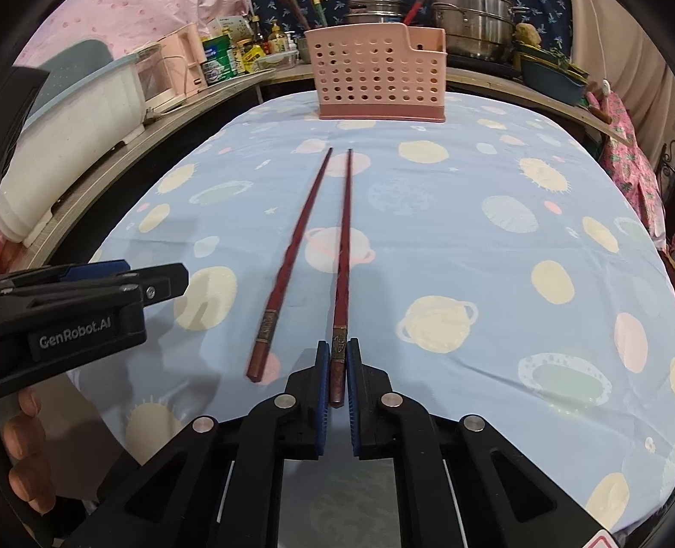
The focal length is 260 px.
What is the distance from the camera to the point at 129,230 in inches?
9.68

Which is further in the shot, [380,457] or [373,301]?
[373,301]

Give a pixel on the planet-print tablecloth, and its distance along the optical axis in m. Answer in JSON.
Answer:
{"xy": [488, 261], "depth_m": 0.150}

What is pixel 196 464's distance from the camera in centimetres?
4.6

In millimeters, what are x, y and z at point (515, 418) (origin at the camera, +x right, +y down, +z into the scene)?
(84, 67, 91)

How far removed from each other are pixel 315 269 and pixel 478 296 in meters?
0.10

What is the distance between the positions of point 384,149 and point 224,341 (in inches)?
9.23

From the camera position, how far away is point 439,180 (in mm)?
209

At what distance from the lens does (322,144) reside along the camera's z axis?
11.08 inches

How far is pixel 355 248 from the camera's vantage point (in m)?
0.17

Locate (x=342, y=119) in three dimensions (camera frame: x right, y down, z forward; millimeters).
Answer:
(6, -225, 341)

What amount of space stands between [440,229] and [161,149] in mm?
642

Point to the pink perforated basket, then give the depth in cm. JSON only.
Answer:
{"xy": [377, 75], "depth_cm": 27.7}

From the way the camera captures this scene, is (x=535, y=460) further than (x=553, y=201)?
No

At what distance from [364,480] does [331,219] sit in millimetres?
166

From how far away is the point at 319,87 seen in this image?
0.31 m

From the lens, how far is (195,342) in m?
0.14

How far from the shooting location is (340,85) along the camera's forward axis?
302 millimetres
